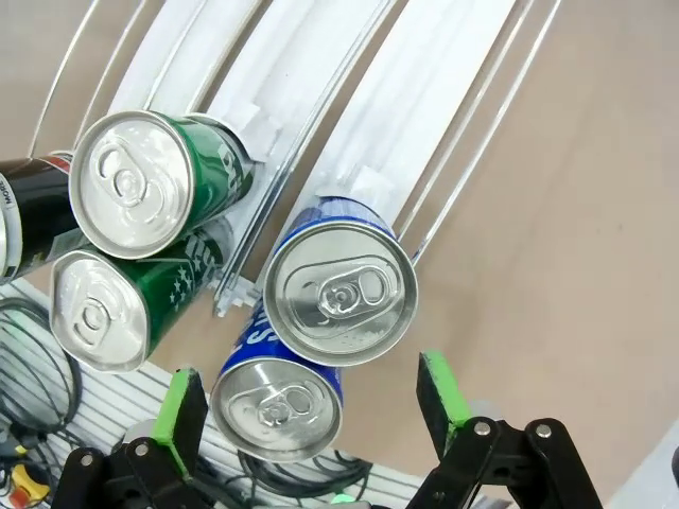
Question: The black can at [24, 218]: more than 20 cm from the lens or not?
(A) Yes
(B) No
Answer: (B) No

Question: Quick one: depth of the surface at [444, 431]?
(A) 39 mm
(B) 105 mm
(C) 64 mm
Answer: (B) 105 mm

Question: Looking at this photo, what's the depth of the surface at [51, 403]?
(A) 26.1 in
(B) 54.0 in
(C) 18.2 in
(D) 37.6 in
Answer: (C) 18.2 in

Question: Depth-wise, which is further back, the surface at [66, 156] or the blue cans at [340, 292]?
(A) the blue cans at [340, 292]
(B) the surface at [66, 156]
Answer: (B) the surface at [66, 156]

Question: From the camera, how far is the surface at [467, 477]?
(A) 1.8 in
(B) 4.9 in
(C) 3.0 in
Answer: (C) 3.0 in

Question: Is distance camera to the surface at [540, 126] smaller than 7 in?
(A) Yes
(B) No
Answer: (B) No

